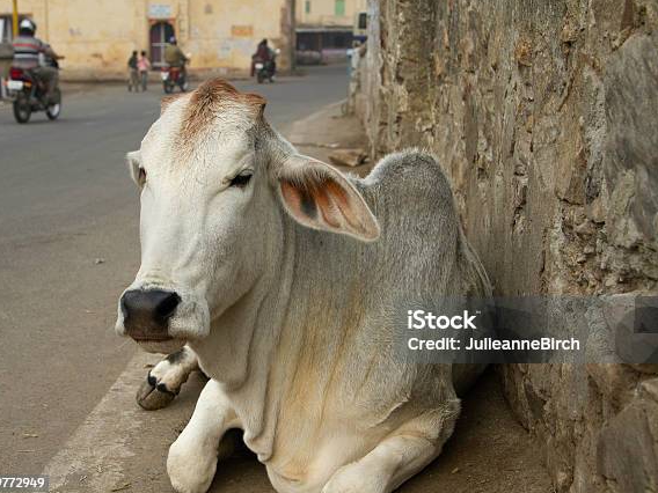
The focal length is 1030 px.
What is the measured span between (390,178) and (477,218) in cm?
84

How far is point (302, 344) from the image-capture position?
10.5 feet

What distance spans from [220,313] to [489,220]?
147 cm

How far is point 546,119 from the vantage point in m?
3.16

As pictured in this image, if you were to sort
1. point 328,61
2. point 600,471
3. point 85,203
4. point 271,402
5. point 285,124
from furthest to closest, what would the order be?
1. point 328,61
2. point 285,124
3. point 85,203
4. point 271,402
5. point 600,471

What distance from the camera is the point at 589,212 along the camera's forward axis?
273cm

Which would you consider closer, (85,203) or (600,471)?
(600,471)

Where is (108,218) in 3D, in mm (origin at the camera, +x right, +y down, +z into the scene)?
(-1818, -234, 8463)

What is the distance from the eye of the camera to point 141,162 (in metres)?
2.99

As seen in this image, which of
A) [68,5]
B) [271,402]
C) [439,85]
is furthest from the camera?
[68,5]

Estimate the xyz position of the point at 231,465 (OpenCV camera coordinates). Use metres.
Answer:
(-0.33, 0.74, 3.45)

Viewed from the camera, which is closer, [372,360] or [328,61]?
[372,360]

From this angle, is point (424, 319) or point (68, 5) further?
point (68, 5)

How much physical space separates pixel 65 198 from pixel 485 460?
6762mm

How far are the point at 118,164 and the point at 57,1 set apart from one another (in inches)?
1032

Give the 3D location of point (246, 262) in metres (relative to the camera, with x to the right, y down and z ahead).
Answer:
(-0.24, 0.05, 2.98)

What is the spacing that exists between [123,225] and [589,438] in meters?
5.98

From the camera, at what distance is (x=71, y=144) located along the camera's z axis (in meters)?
13.6

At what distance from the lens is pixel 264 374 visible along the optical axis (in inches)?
123

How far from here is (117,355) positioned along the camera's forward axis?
4.78 meters

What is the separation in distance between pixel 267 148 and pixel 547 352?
3.47 feet

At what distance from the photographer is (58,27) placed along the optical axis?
35.9 metres

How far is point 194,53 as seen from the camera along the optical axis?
3622cm
